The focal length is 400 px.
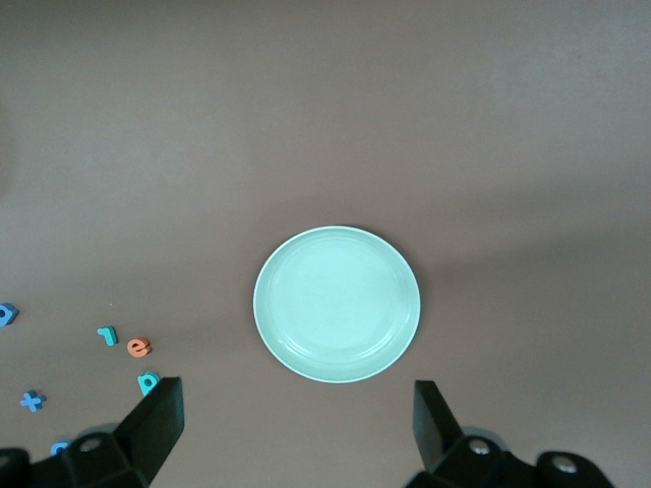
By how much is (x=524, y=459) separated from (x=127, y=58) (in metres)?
0.700

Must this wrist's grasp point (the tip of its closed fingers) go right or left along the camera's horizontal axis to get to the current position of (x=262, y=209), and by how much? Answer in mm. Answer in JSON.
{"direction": "left", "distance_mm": 66}

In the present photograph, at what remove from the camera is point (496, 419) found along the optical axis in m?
0.510

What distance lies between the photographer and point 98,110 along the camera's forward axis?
1.484 feet

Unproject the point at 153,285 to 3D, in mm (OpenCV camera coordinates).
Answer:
(-222, 50, 497)

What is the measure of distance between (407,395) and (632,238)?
0.327 m

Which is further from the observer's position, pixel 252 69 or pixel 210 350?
pixel 210 350

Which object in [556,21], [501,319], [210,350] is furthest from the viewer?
[210,350]

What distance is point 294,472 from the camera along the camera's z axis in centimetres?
54.6

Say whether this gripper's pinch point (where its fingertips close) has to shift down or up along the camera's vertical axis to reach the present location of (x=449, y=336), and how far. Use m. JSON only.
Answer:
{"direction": "down", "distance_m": 0.053}

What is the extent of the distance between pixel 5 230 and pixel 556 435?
0.754 metres

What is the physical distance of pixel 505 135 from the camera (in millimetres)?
435

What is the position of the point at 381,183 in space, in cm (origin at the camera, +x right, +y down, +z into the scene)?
(6.2, -7.2, 45.4)

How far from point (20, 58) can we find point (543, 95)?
586 millimetres

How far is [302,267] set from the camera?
18.85 inches

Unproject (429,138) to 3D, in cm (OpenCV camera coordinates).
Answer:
(11.4, -12.0, 44.0)

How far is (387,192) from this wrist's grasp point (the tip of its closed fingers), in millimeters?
326

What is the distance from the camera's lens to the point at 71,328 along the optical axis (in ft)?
1.693

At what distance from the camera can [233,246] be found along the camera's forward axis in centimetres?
48.0

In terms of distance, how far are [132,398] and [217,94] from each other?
1.365 ft

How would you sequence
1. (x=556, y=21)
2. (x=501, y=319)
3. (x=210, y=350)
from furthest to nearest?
(x=210, y=350)
(x=501, y=319)
(x=556, y=21)

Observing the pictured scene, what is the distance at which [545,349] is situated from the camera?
48.6 cm

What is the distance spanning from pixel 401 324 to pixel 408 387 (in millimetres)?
94

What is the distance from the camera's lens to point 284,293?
487 mm

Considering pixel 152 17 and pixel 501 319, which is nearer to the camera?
pixel 152 17

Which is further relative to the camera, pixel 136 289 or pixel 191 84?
pixel 136 289

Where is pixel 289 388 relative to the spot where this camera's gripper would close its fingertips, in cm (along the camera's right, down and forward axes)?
(-4.0, 13.0, 35.5)
